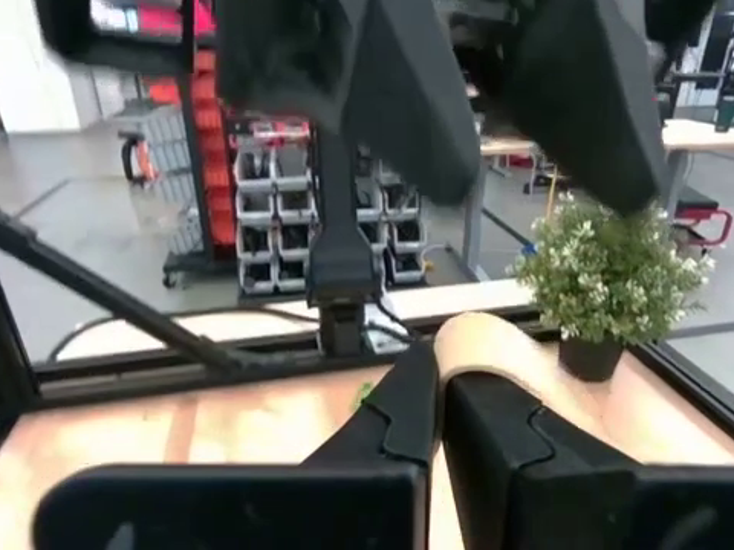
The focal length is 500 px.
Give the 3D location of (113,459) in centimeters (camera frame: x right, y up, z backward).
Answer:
(-24.6, -17.9, -48.5)

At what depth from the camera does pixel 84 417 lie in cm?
53.9

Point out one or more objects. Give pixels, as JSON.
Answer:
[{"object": "tan rubber band", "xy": [494, 353]}]

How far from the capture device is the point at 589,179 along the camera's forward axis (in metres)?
0.105

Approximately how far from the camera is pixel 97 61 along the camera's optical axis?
0.405ft

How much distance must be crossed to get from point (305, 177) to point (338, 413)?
5.447 ft

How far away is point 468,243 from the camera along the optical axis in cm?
272.6

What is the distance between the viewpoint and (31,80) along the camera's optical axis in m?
4.668

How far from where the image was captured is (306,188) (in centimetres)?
209.9

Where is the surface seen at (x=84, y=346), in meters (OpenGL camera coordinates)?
(-0.358, -0.090, -0.636)

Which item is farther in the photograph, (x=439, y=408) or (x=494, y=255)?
(x=494, y=255)

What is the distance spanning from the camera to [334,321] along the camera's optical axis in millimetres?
581

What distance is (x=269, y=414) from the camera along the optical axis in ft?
1.758

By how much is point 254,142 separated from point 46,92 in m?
3.869

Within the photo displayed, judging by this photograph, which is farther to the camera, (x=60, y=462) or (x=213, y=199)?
(x=213, y=199)

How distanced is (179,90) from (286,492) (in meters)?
2.487

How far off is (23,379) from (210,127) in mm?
1911

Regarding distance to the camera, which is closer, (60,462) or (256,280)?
(60,462)
